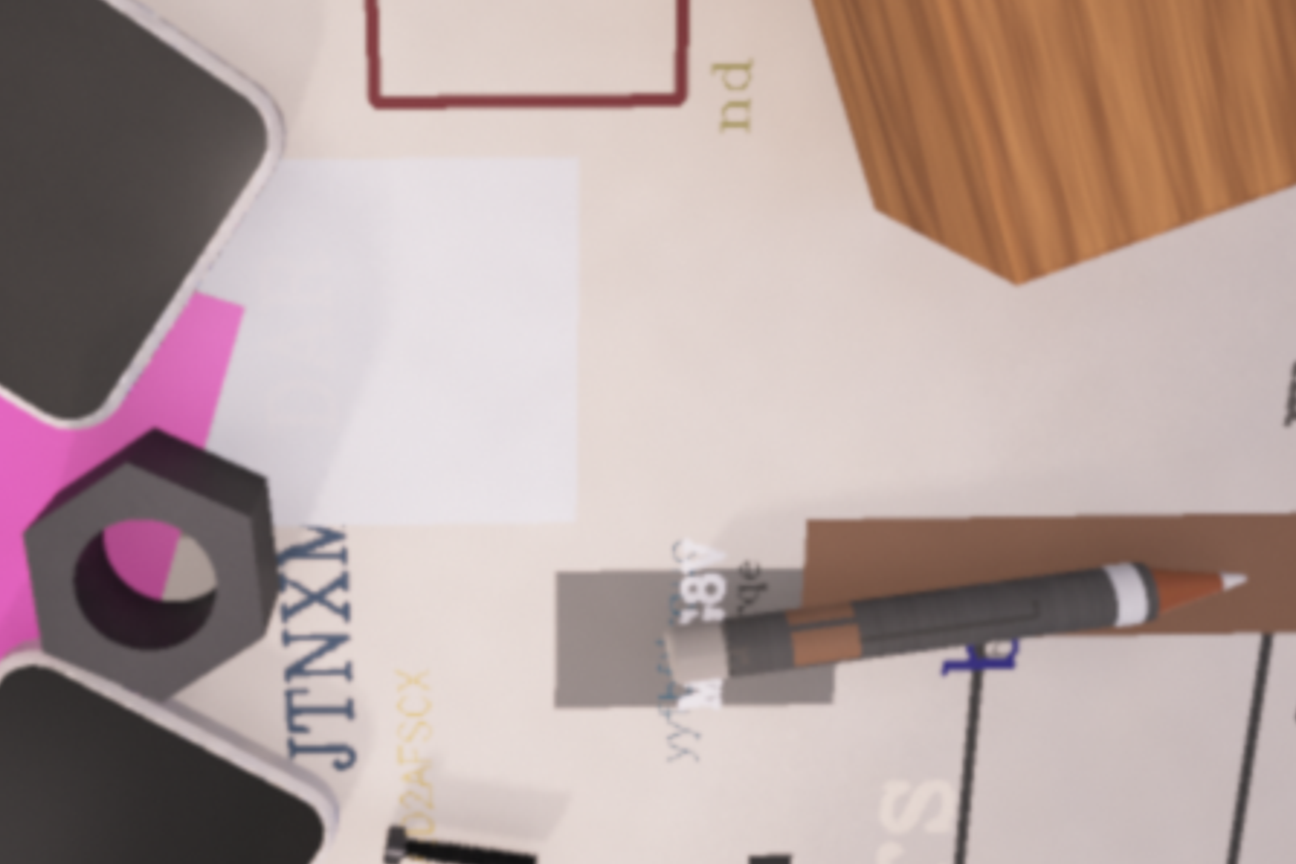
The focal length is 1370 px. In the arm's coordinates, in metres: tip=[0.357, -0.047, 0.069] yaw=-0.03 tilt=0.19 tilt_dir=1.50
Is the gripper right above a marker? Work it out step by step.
Marker: pixel (932, 619)
Going straight down, the gripper lands at: (543, 265)
Offset right in the image ≈ 0.070 m
Offset up in the image ≈ -0.065 m
Image right, in the arm's axes = (cos(yaw), sin(yaw)) = (cos(-0.03), sin(-0.03)) = (1.000, -0.030)
Image up, in the arm's axes = (-sin(yaw), cos(yaw)) = (0.030, 1.000)
Move = offset right × image right + offset up × image up = 0.070 × (1.000, -0.030) + (-0.065) × (0.030, 1.000) = (0.068, -0.067) m
Target = tip + move = (0.357, -0.047) + (0.068, -0.067) = (0.425, -0.114) m
Distance to move = √(0.068² + (-0.067)²) = 0.095 m
Lined up (within 0.02 m)? 0.095 ≥ 0.02, so no
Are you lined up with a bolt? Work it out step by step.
Bolt: pixel (456, 853)
Going straight down, the gripper lands at: (543, 265)
Offset right in the image ≈ -0.019 m
Offset up in the image ≈ -0.115 m
Image right, in the arm's axes = (cos(yaw), sin(yaw)) = (cos(-0.03), sin(-0.03)) = (1.000, -0.030)
Image up, in the arm's axes = (-sin(yaw), cos(yaw)) = (0.030, 1.000)
Move = offset right × image right + offset up × image up = -0.019 × (1.000, -0.030) + (-0.115) × (0.030, 1.000) = (-0.022, -0.114) m
Target = tip + move = (0.357, -0.047) + (-0.022, -0.114) = (0.335, -0.161) m
Distance to move = √((-0.022)² + (-0.114)²) = 0.116 m
Lined up (within 0.02 m)? 0.116 ≥ 0.02, so no
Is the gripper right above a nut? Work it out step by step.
Nut: pixel (126, 616)
Going straight down, the gripper lands at: (543, 265)
Offset right in the image ≈ -0.076 m
Offset up in the image ≈ -0.060 m
Image right, in the arm's axes = (cos(yaw), sin(yaw)) = (cos(-0.03), sin(-0.03)) = (1.000, -0.030)
Image up, in the arm's axes = (-sin(yaw), cos(yaw)) = (0.030, 1.000)
Move = offset right × image right + offset up × image up = -0.076 × (1.000, -0.030) + (-0.060) × (0.030, 1.000) = (-0.078, -0.058) m
Target = tip + move = (0.357, -0.047) + (-0.078, -0.058) = (0.279, -0.105) m
Distance to move = √((-0.078)² + (-0.058)²) = 0.097 m
Lined up (within 0.02 m)? 0.097 ≥ 0.02, so no
